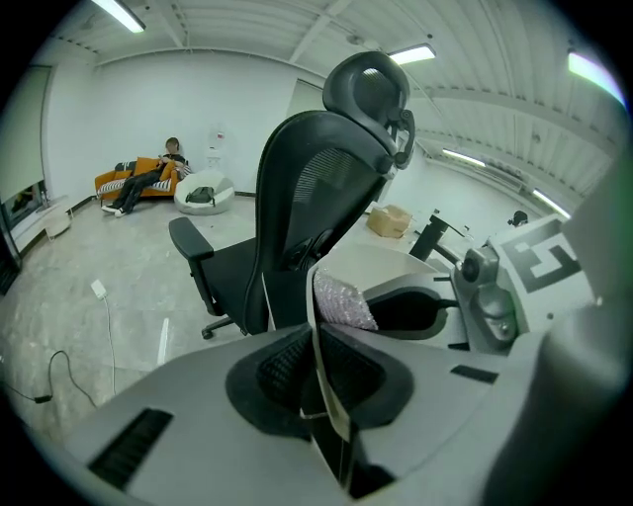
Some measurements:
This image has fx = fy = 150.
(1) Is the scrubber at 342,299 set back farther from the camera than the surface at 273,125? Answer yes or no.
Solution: no
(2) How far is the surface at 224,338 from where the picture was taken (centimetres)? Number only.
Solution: 75.9
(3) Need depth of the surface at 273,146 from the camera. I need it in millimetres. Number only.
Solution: 128
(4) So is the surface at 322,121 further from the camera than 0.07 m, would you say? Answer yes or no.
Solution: yes
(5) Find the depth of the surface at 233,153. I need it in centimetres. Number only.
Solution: 213.9
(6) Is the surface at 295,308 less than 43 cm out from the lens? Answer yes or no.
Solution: yes
